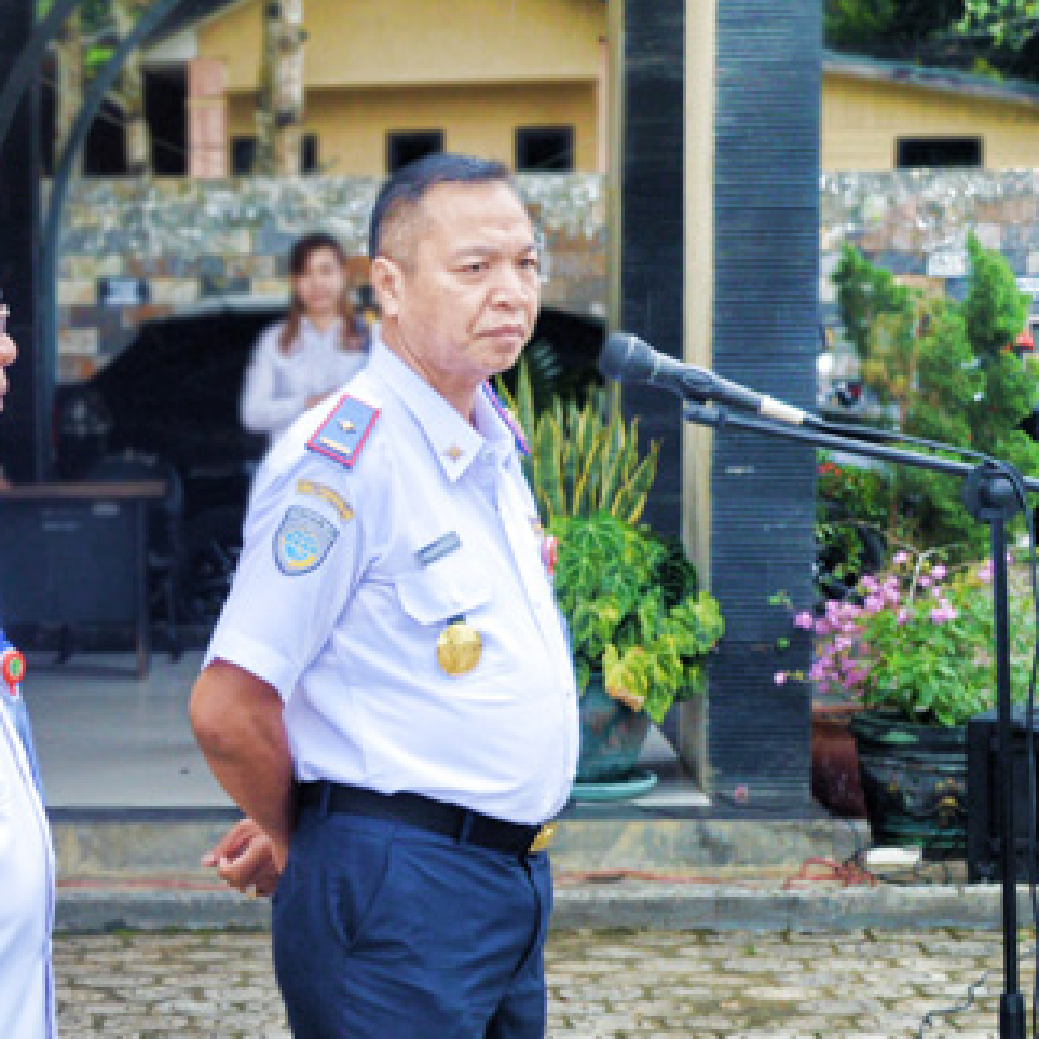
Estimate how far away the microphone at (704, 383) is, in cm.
381.3
